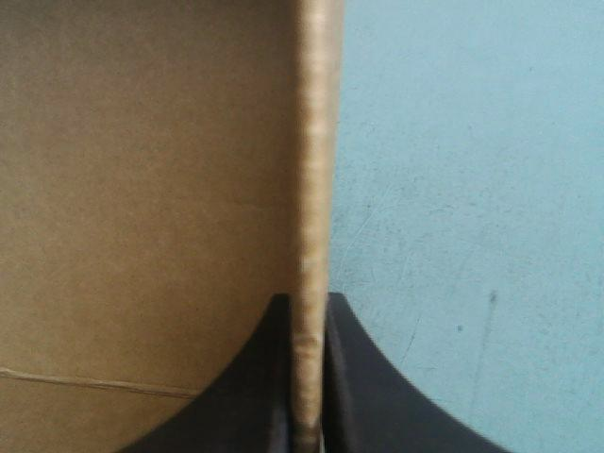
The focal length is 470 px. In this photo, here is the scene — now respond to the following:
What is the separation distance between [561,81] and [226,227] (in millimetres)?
383

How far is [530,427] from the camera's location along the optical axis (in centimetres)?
34.2

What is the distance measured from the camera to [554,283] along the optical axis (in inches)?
14.67

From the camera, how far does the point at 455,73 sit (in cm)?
42.1

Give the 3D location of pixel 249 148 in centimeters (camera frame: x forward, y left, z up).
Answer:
(16.5, 1.8, 2.0)

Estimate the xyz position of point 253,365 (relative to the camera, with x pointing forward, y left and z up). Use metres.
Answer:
(0.084, 0.009, -0.029)

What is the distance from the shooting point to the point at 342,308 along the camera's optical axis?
110 mm

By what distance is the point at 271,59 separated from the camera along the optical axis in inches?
6.32

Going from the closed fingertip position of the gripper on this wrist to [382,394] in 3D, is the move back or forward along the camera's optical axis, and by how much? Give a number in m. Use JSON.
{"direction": "back", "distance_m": 0.047}

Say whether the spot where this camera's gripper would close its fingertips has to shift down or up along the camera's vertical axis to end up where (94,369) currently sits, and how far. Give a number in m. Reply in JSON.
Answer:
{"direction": "down", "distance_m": 0.031}

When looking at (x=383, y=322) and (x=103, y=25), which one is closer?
(x=103, y=25)

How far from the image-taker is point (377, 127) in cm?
40.2

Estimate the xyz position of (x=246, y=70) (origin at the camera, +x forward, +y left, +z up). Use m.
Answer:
(0.161, 0.019, 0.046)

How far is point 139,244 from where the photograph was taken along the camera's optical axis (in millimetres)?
172

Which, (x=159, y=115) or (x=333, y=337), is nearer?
(x=333, y=337)

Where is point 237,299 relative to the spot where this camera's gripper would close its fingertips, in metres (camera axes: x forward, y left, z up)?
(0.052, 0.025, -0.003)

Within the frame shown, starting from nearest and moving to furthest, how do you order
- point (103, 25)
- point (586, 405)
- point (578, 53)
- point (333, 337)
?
point (333, 337), point (103, 25), point (586, 405), point (578, 53)

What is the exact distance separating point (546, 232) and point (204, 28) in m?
0.335

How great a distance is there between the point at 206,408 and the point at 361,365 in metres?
0.029

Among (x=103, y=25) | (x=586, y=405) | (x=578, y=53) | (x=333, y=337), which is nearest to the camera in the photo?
(x=333, y=337)

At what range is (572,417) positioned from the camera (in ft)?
1.132

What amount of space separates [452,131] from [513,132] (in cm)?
5.4

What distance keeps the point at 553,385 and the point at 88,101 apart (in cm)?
36.4

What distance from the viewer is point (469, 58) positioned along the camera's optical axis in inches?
16.76

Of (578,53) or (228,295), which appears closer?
(228,295)

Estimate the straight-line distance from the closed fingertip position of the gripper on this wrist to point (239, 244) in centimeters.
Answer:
5.7

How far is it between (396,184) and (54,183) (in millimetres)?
277
